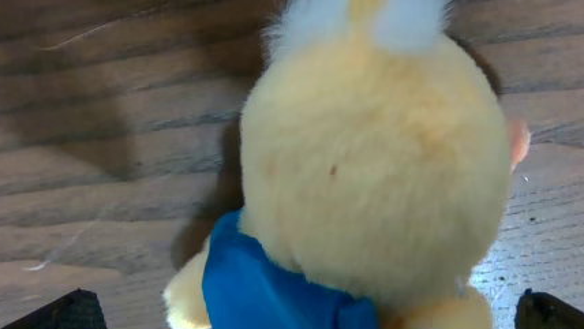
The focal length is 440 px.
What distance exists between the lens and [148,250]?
13.3cm

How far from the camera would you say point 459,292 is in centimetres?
7.0

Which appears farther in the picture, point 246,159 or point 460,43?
point 460,43

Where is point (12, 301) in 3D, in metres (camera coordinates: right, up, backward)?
(-0.088, -0.043, -0.141)

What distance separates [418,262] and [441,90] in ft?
0.083

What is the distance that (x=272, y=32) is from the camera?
106 millimetres

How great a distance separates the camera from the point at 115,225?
0.129 meters

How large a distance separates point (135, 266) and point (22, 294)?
0.126 ft

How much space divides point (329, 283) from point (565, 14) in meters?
0.088

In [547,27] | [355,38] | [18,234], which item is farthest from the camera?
[18,234]

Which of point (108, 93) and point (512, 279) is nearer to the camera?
point (108, 93)

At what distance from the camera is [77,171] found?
122 millimetres

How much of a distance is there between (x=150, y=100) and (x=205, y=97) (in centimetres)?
1.4

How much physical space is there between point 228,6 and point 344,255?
66 millimetres

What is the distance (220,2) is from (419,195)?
68mm

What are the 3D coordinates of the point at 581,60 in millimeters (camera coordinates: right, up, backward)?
(74, 26, -109)

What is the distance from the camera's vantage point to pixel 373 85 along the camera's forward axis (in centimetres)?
6.0

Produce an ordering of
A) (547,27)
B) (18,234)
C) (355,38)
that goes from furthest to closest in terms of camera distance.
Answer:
(18,234) > (547,27) > (355,38)

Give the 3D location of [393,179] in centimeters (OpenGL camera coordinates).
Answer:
(1.4, -0.2, -6.1)

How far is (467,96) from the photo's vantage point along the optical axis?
0.061 metres

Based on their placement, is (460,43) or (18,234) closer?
(460,43)

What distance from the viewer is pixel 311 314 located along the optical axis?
7.3 cm

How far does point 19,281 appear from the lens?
13.8cm
